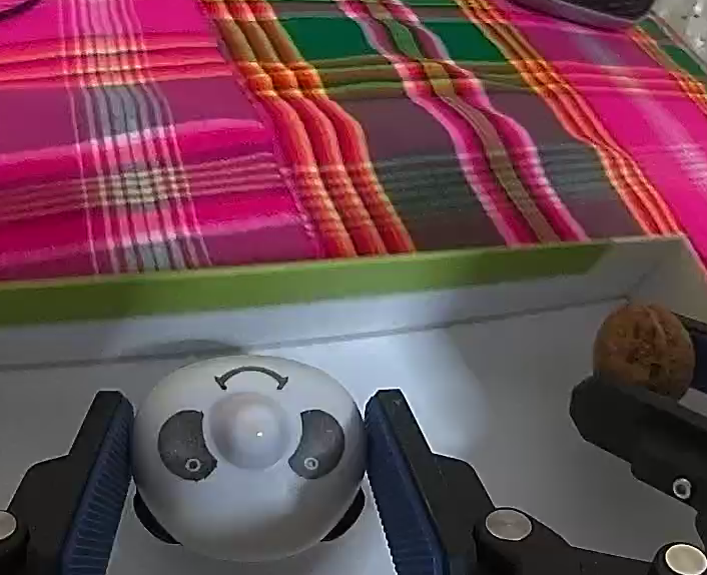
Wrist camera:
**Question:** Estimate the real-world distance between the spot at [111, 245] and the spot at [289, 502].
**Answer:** About 9.5 centimeters apart.

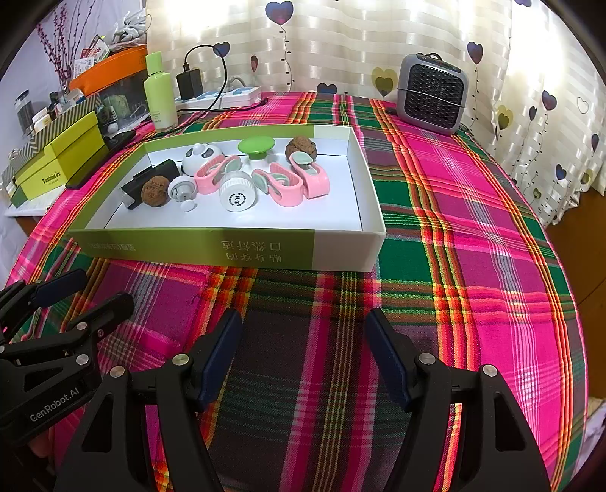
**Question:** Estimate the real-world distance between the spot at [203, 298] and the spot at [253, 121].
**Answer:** About 27.1 centimeters apart.

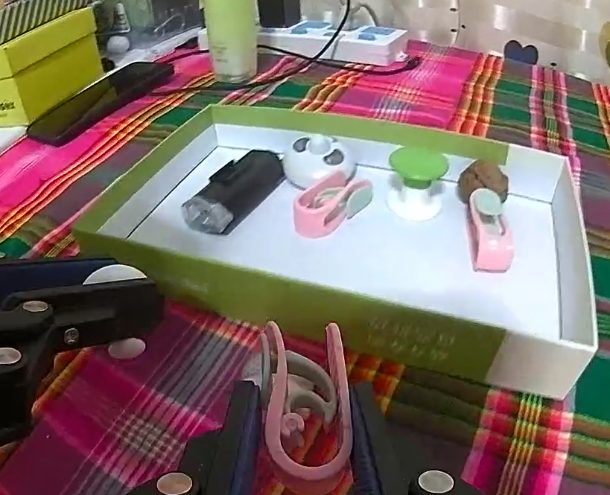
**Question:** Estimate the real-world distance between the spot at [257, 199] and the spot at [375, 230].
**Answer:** About 7.1 centimeters apart.

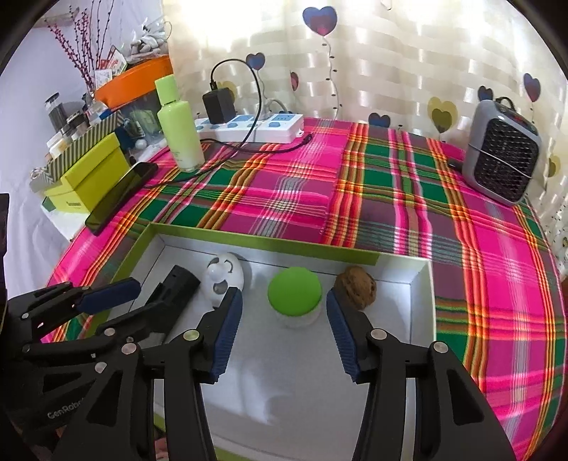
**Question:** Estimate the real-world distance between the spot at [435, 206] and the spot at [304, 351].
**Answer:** About 20.4 centimeters apart.

